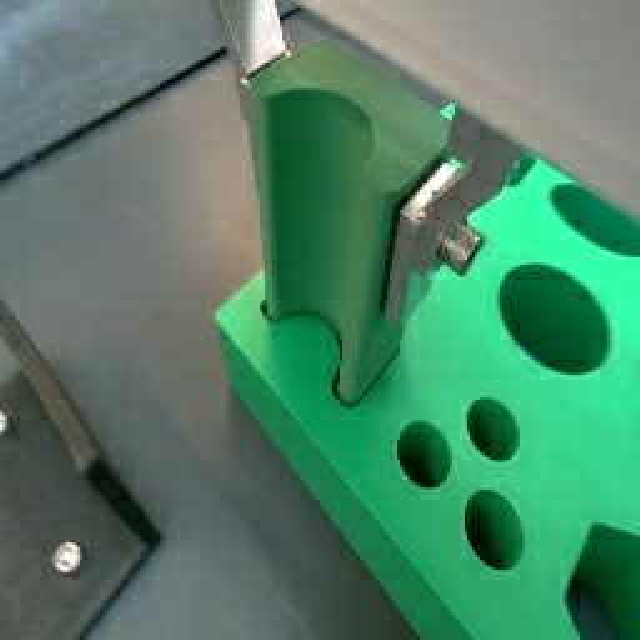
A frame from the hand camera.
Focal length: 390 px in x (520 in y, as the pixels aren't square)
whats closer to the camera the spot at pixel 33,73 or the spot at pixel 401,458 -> the spot at pixel 401,458
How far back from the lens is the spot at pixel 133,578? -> 17.7 centimeters
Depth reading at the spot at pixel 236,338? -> 17.8 centimeters
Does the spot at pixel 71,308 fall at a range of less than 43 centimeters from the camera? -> yes
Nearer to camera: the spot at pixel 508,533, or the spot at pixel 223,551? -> the spot at pixel 508,533
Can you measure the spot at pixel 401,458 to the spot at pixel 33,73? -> 37.2 centimeters
